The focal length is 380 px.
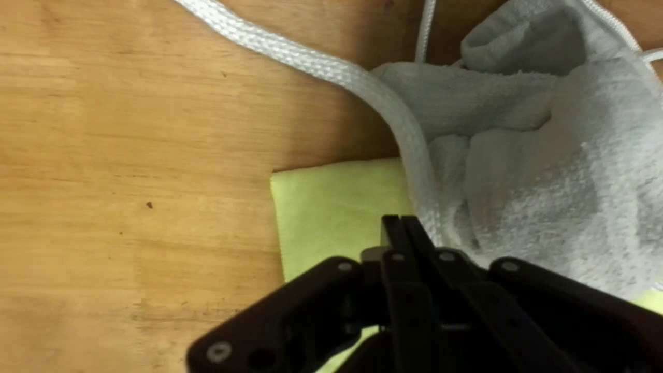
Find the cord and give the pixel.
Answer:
(384,98)

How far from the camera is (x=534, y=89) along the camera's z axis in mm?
180

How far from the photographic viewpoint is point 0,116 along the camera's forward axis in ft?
0.722

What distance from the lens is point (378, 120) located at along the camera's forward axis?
9.08 inches

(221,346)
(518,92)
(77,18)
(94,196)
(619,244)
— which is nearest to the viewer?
(221,346)

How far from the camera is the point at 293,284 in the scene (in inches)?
4.38

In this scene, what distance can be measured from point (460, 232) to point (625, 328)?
0.297 ft

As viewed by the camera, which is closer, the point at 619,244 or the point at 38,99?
the point at 619,244

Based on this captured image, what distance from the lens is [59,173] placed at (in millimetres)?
231

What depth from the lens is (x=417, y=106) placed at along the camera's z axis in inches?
7.95

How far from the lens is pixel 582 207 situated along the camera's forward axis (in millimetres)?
146

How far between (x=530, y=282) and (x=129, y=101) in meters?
0.222

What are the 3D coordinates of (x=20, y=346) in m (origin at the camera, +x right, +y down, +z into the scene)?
(-0.219, 0.111, 0.267)

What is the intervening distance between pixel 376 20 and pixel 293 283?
0.164 m

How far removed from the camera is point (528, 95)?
0.181 metres

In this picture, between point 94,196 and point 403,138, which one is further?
point 94,196

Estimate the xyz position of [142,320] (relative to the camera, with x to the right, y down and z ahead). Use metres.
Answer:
(-0.133, 0.092, 0.265)

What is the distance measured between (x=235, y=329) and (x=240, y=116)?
0.519 feet
